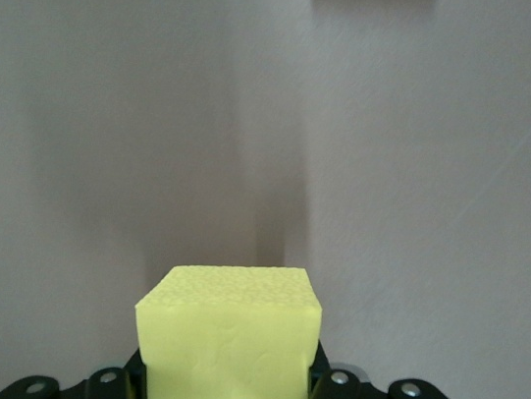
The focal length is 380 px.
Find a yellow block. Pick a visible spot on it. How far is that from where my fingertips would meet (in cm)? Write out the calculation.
Where the fingertips would meet: at (234, 356), depth ≈ 16.4 cm
Yellow block: at (228, 335), depth ≈ 11.9 cm
Forward = object depth - fingertip depth = 11.9 - 16.4 = -4.5 cm
Right of the fingertips ≈ 0.1 cm
Down from the fingertips ≈ -2.4 cm
Distance = √(forward² + right² + down²) = √((-4.5)² + 0.1² + (-2.4)²) = 5.1 cm
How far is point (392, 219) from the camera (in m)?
0.203
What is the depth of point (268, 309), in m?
0.118
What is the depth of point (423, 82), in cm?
19.5
